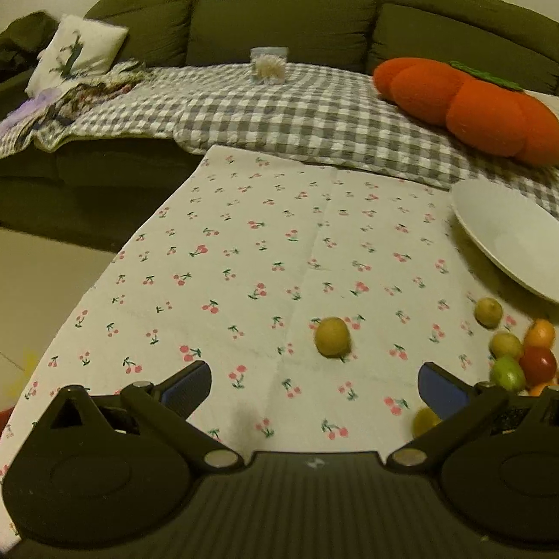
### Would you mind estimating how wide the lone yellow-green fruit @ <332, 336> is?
26 mm

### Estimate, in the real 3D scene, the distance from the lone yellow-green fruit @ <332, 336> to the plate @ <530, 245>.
299 mm

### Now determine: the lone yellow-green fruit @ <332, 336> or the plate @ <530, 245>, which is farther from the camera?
the plate

